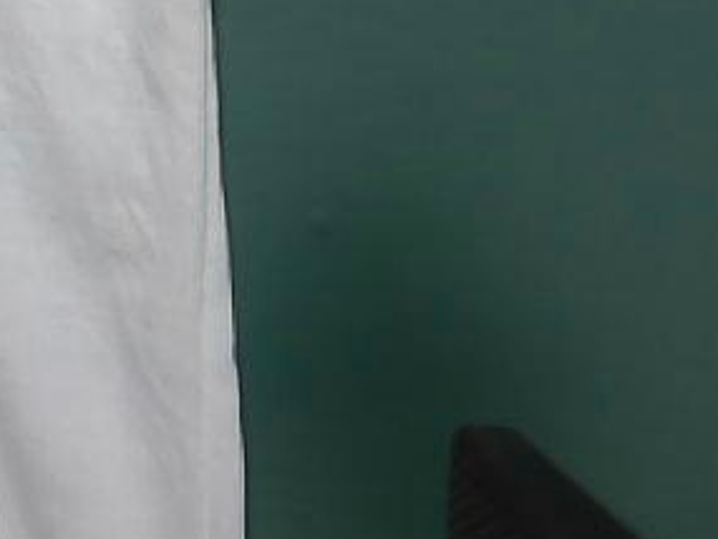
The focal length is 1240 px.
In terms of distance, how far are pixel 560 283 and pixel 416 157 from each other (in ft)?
0.133

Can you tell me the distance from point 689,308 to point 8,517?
0.151m

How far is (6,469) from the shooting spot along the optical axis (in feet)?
0.864

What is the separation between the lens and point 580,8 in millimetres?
276

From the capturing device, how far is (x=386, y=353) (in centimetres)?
27.7

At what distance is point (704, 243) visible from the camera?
27.6 cm

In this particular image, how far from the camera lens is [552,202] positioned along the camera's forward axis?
0.276 meters

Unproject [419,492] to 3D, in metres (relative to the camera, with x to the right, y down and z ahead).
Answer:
(0.013, 0.048, 0.277)

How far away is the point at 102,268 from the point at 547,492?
0.557ft

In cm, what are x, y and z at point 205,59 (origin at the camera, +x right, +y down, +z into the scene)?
(-3.4, -4.7, 27.3)

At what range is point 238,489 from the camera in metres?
0.275

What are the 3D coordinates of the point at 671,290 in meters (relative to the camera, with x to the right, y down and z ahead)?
(0.065, 0.004, 0.276)

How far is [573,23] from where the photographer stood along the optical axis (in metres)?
0.276

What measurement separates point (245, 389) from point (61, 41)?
8.7 centimetres

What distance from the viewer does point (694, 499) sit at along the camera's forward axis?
0.276 meters

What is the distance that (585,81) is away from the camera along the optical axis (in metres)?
0.276

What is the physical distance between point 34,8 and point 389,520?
13.6 centimetres

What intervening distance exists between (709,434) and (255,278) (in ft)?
0.328
